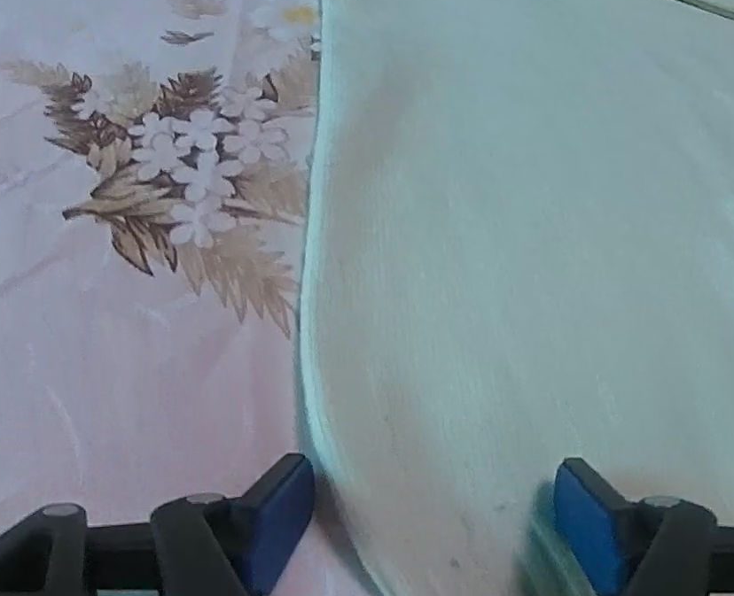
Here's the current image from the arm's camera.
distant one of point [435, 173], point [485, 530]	point [435, 173]
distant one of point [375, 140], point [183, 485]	point [375, 140]
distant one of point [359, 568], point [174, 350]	point [174, 350]
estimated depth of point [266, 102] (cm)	25.9
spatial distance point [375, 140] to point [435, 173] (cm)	2.8
